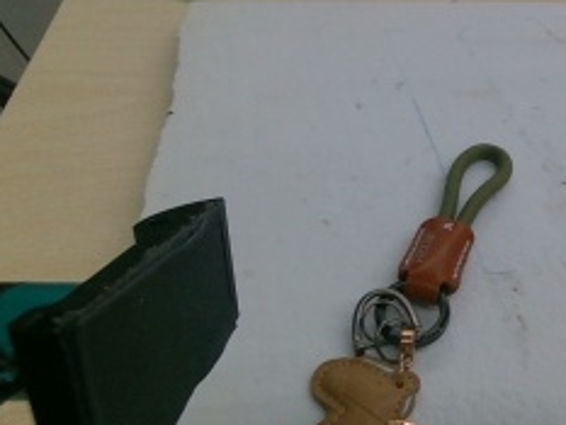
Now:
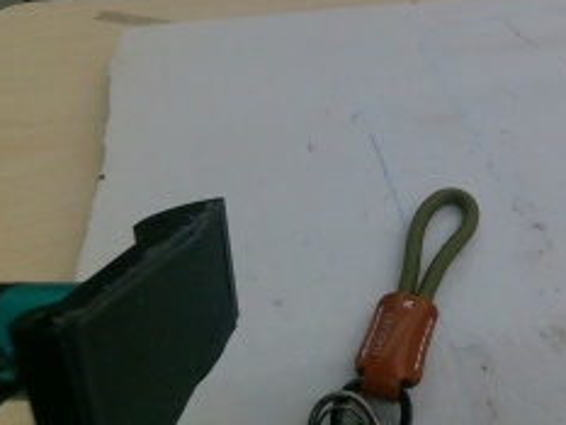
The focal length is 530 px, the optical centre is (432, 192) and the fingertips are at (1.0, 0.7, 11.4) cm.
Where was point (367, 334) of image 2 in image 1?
[410, 248]
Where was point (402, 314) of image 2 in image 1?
[442, 234]
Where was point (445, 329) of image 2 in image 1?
[479, 255]
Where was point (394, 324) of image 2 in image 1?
[435, 241]
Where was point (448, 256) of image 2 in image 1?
[483, 195]
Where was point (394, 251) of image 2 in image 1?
[434, 190]
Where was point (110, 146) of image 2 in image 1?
[178, 90]
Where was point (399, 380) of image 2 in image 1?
[439, 285]
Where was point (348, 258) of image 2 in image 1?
[391, 193]
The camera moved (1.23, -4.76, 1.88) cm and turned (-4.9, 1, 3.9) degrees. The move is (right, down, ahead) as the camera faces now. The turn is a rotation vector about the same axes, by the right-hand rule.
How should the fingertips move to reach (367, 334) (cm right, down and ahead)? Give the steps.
Match in image 1: (410, 248)
Lens distortion: small
Corrected for the turn = (410, 248) rotated by (4.9, -1, -3.9) degrees = (403, 204)
Disparity in y = 204 - 334 = -130 px
Pixels from centre = 204 - 192 = 12 px
Depth = (focal length * move down - pixels from centre * move ahead) / disparity = (530 * (-4.76) - 12 * 1.88) / (-130) = (-2522.8 - 22.56) / (-130) = -2545.36 / (-130) = 19.6 cm
Right of the camera = (x - centre x) * depth / focal length = (367 - 432) * 19.6 / 530 = -2.4 cm
Down from the camera = (y - centre y) * depth / focal length = (334 - 192) * 19.6 / 530 = 5.3 cm
From the fingertips = (right, down, depth) - fingertips = (-2.4, 5.3, 19.6) - (1.0, 0.7, 11.4) = (-3.4, 4.6, 8.2) cm
Would closing now pinch that exact spot? no
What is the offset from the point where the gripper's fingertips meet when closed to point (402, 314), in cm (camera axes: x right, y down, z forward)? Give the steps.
Match in image 1: (442, 234)
Lens distortion: small
Corrected for the turn = (442, 234) rotated by (4.9, -1, -3.9) degrees = (434, 188)
Disparity in y = 188 - 314 = -126 px
Pixels from centre = 188 - 192 = -4 px
Depth = (focal length * move down - pixels from centre * move ahead) / disparity = (530 * (-4.76) - (-4) * 1.88) / (-126) = (-2522.8 - (-7.52)) / (-126) = -2515.28 / (-126) = 20.0 cm
Right of the camera = (x - centre x) * depth / focal length = (402 - 432) * 20.0 / 530 = -1.1 cm
Down from the camera = (y - centre y) * depth / focal length = (314 - 192) * 20.0 / 530 = 4.6 cm
From the fingertips = (right, down, depth) - fingertips = (-1.1, 4.6, 20.0) - (1.0, 0.7, 11.4) = (-2.1, 3.9, 8.6) cm
Would closing now pinch that exact spot? no
